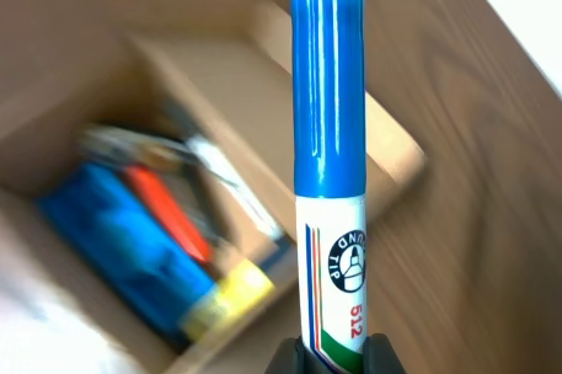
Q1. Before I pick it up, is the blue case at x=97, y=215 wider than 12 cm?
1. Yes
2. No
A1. 2

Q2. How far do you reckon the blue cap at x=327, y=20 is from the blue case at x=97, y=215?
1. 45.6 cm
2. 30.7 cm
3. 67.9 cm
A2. 2

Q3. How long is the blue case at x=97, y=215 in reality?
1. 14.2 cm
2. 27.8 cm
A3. 1

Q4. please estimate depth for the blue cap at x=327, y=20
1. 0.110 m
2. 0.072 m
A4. 2

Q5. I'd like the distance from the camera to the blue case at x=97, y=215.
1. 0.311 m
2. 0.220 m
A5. 1

